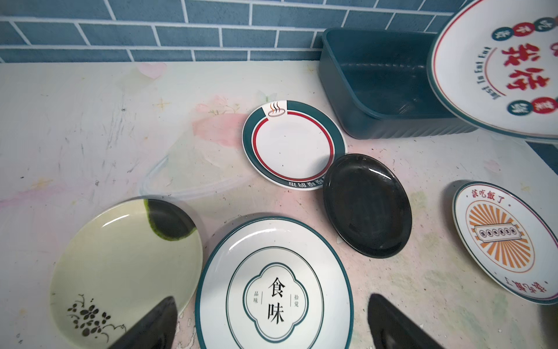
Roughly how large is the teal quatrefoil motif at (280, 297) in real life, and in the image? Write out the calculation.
True size ≈ 7.0 cm
Opposite edges: (254, 322), (298, 281)
Size in the image = √((298 − 254)² + (322 − 281)²) = 60 px
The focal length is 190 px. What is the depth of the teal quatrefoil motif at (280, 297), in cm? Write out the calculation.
Distance = focal length × true size ÷ size in the image = 190 × 7.0 ÷ 60 = 22.2 cm
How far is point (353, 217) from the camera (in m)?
0.30
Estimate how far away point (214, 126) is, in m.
0.35
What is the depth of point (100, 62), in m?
0.37
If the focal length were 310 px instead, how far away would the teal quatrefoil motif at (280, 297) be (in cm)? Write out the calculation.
Distance = focal length × true size ÷ size in the image = 310 × 7.0 ÷ 60 = 36.2 cm
